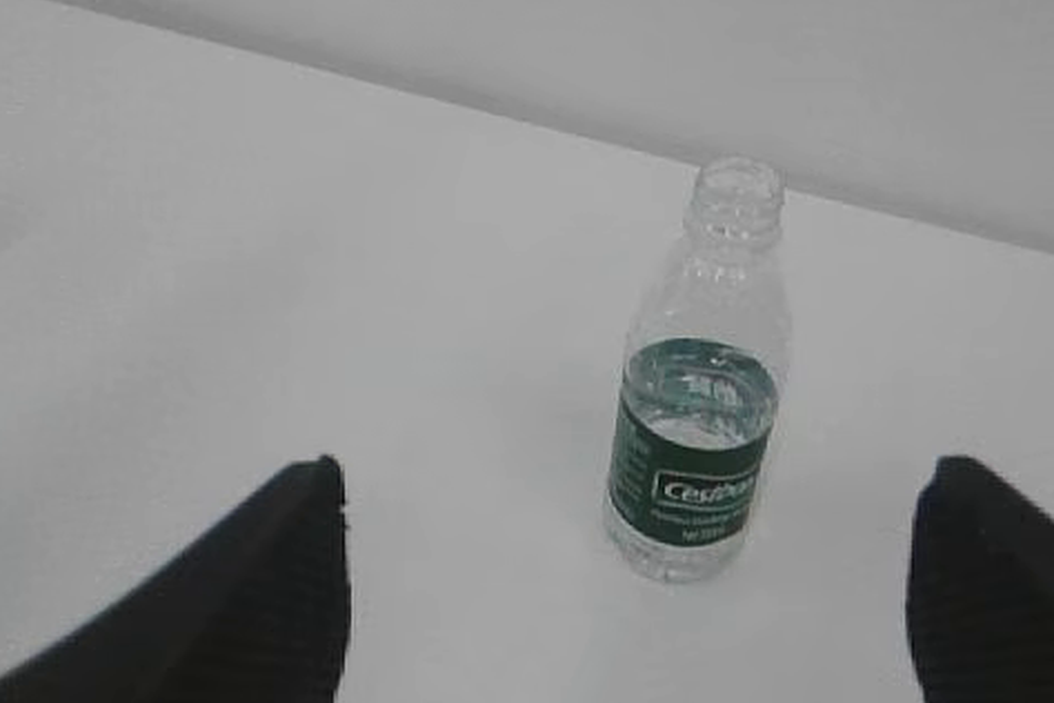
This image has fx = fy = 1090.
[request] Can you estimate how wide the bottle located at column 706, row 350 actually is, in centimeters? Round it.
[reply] 6cm
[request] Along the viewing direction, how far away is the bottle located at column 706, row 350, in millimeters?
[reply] 376mm
